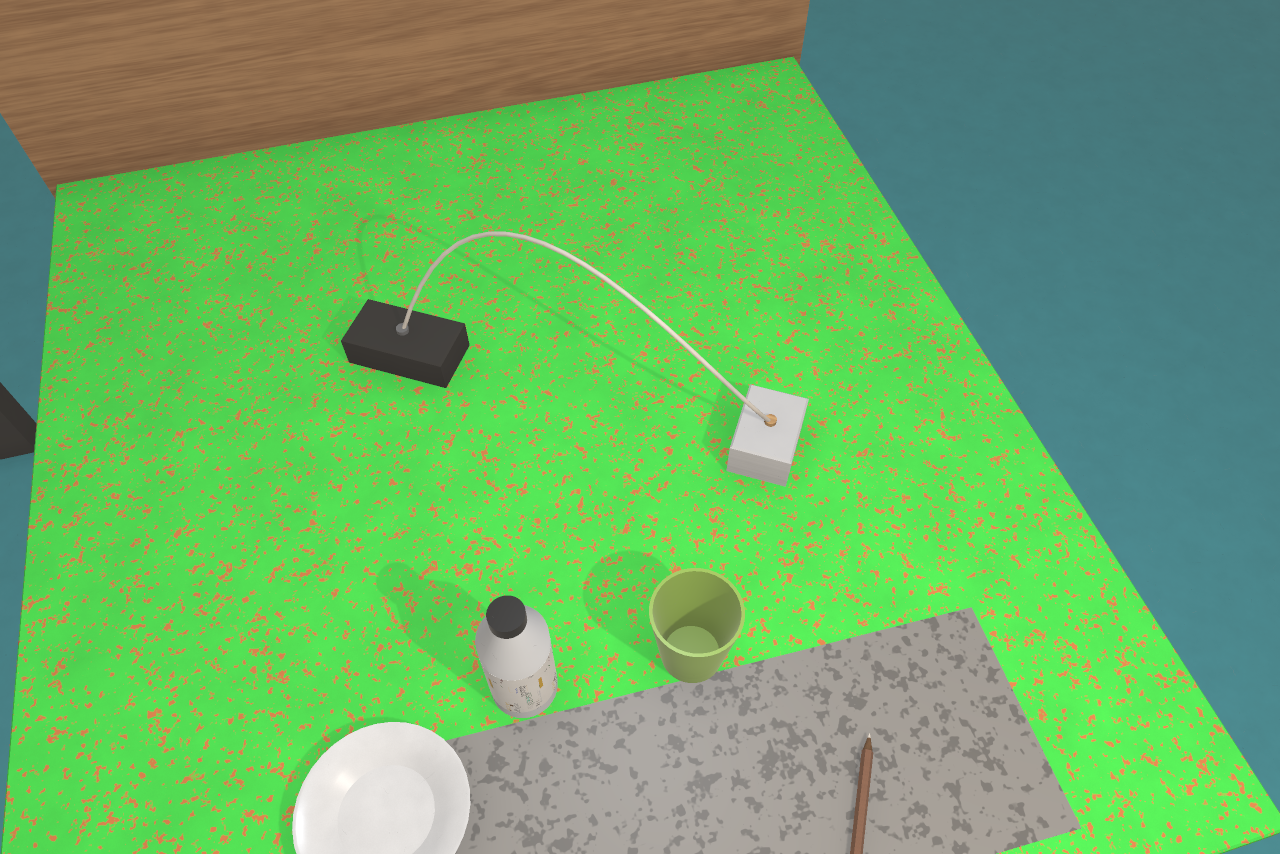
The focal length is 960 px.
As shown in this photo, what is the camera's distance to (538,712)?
32.90 inches

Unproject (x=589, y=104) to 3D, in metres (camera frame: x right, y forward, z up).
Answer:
(-0.070, 1.329, 0.446)

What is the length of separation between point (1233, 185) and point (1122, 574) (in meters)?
1.840

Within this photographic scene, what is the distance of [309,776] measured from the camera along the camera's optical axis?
0.787 metres

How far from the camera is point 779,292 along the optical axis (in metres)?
1.128

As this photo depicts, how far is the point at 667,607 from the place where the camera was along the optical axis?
0.841 m

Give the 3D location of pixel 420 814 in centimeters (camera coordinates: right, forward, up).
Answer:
(-17.9, 78.6, -31.7)

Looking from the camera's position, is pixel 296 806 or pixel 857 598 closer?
pixel 296 806

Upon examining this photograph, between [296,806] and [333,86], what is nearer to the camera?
[296,806]

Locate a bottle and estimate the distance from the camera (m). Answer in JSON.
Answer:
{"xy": [517, 657], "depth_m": 0.744}

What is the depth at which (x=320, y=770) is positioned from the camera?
79.2 centimetres

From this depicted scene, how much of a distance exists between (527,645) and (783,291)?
1.858 ft

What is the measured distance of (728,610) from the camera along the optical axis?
830 mm

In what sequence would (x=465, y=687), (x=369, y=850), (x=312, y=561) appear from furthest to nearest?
(x=312, y=561)
(x=465, y=687)
(x=369, y=850)

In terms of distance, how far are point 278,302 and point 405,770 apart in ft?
1.889

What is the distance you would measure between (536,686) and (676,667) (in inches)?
4.75

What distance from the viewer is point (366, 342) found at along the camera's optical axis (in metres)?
1.027

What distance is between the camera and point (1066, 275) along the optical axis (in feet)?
7.007
